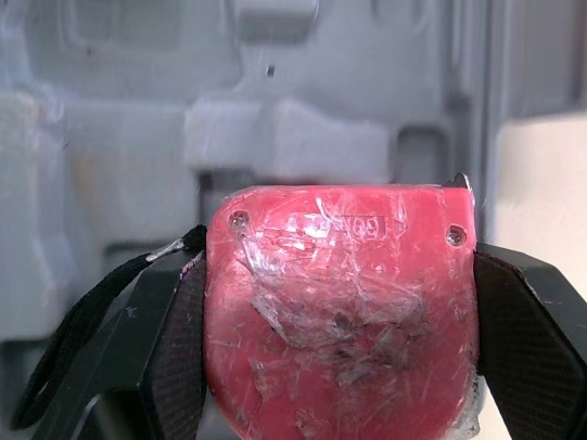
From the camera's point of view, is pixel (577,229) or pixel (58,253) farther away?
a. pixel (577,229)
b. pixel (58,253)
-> a
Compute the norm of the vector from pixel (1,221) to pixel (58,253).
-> 0.013m
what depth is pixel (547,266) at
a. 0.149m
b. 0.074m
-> b
